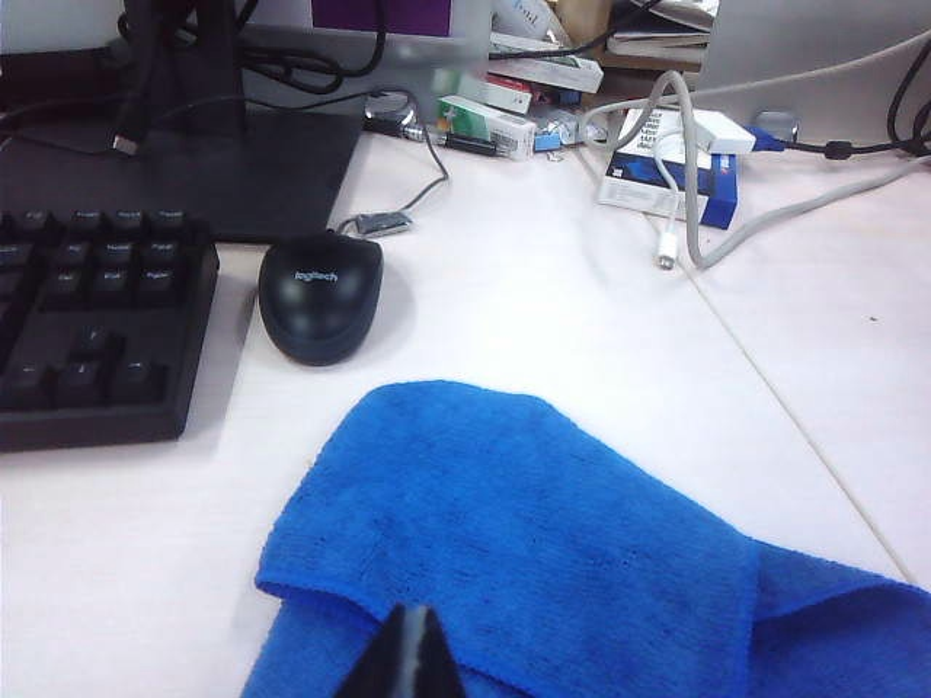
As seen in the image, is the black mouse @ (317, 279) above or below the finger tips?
Above
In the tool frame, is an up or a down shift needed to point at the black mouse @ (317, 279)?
Down
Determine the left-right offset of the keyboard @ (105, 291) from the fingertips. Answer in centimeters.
Left: 15.9 cm
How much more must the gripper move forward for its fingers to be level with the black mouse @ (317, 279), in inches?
Approx. 9.2 in
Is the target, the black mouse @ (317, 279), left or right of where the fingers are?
Left
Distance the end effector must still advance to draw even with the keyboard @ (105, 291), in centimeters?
Approx. 20.5 cm
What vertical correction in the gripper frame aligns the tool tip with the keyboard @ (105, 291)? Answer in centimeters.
Down: 4.1 cm
